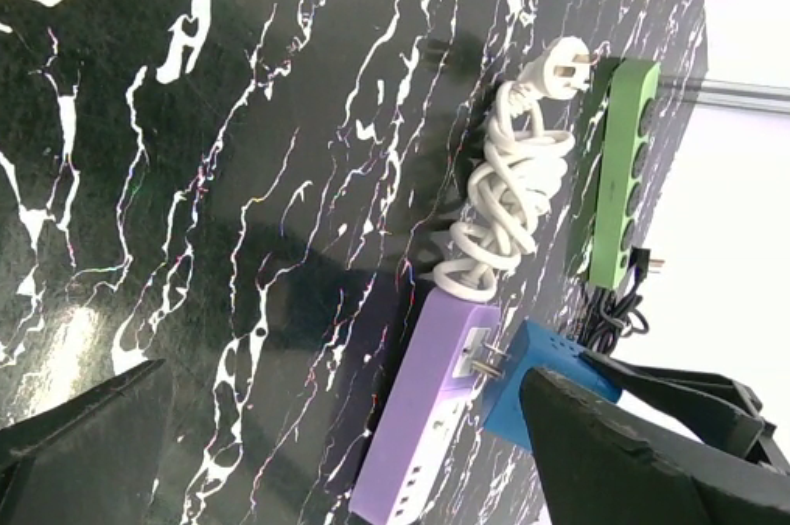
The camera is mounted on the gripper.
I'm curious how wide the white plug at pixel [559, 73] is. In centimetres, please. I'd say 3.5cm.
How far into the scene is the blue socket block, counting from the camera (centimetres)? It's 34.3cm away.
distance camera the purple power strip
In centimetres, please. Somewhere near 36.5cm.
